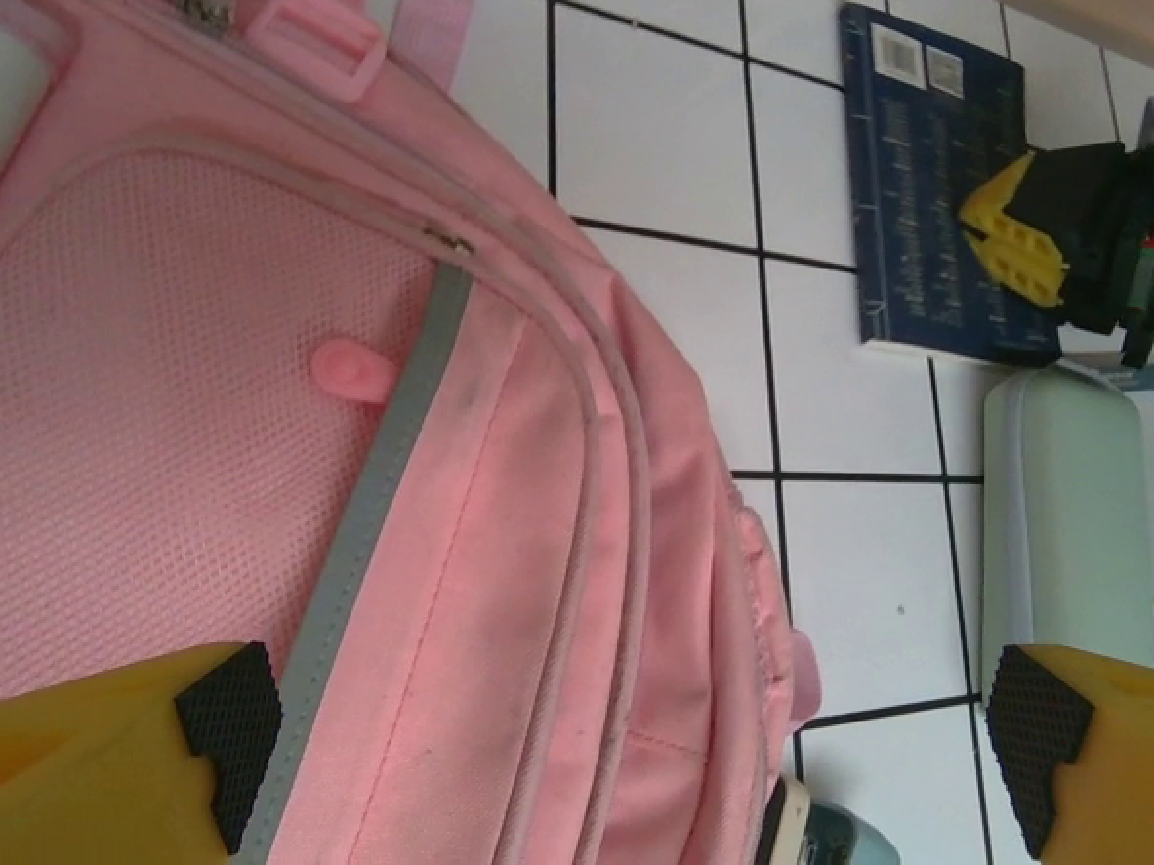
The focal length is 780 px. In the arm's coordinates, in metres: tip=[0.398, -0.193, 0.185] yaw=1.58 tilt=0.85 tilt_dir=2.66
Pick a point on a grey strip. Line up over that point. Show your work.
Grey strip: pixel (371, 493)
Going straight down, the gripper lands at: (419, 644)
Gap right in the image: about -0.016 m
Gap up in the image: about 0.035 m
Image right, in the arm's axes = (cos(yaw), sin(yaw)) = (cos(1.58), sin(1.58)) = (-0.009, 1.000)
Image up, in the arm's axes = (-sin(yaw), cos(yaw)) = (-1.000, -0.009)
Move = gap right * image right + gap up * image up = -0.016 * (-0.009, 1.000) + 0.035 * (-1.000, -0.009) = (-0.035, -0.016) m
Goal = tip + move = (0.398, -0.193) + (-0.035, -0.016) = (0.363, -0.209) m
Distance to move = sqrt((-0.035)^2 + (-0.016)^2) = 0.038 m
Lined up already (within 0.02 m)? 0.038 >= 0.02, so no
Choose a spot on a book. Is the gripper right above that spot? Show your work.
Book: pixel (918, 202)
Going straight down, the gripper lands at: (419, 644)
Gap right in the image: about 0.246 m
Gap up in the image: about 0.207 m
Image right, in the arm's axes = (cos(yaw), sin(yaw)) = (cos(1.58), sin(1.58)) = (-0.009, 1.000)
Image up, in the arm's axes = (-sin(yaw), cos(yaw)) = (-1.000, -0.009)
Move = gap right * image right + gap up * image up = 0.246 * (-0.009, 1.000) + 0.207 * (-1.000, -0.009) = (-0.209, 0.244) m
Goal = tip + move = (0.398, -0.193) + (-0.209, 0.244) = (0.189, 0.051) m
Distance to move = sqrt((-0.209)^2 + 0.244^2) = 0.321 m
Lined up (within 0.02 m)? 0.321 >= 0.02, so no
